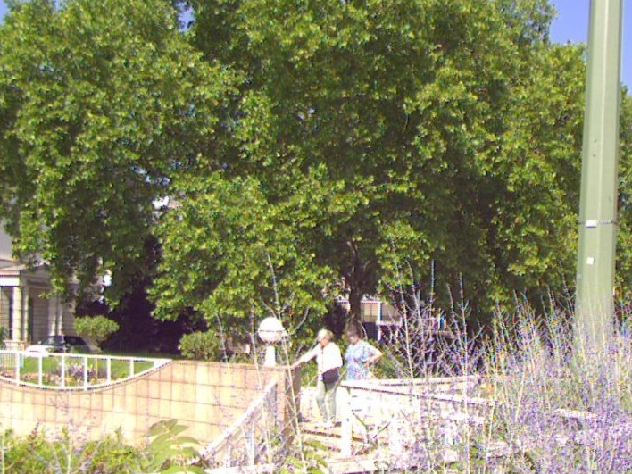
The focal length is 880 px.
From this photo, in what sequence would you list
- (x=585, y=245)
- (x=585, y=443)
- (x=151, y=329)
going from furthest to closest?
(x=151, y=329) > (x=585, y=245) > (x=585, y=443)

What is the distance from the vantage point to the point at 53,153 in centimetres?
2922

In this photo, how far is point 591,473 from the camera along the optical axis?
9.46 feet

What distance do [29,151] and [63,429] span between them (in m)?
14.3

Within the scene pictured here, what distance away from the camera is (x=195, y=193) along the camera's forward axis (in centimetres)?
3031

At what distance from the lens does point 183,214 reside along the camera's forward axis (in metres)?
28.0

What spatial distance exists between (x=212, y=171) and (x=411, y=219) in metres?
7.17

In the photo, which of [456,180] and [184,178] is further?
[456,180]

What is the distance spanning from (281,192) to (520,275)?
925cm

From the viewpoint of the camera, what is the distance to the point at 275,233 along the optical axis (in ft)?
93.7

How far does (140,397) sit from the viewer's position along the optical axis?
1593 centimetres

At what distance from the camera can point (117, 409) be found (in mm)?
16268

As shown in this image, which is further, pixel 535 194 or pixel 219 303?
pixel 535 194

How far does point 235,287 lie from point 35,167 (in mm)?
9062

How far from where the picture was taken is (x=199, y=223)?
27080 millimetres

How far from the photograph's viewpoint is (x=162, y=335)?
39.6 meters

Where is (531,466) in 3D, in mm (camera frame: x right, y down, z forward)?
(794, 808, 3163)

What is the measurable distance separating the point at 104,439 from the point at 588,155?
31.8 ft

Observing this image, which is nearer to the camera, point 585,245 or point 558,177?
point 585,245

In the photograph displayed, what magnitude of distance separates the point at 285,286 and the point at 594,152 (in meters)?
19.4

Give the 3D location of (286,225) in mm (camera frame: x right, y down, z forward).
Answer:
(-976, -314, 29184)

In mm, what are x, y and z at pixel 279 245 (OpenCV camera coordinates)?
(-1162, 279, 28514)

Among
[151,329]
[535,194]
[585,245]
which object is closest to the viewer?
[585,245]
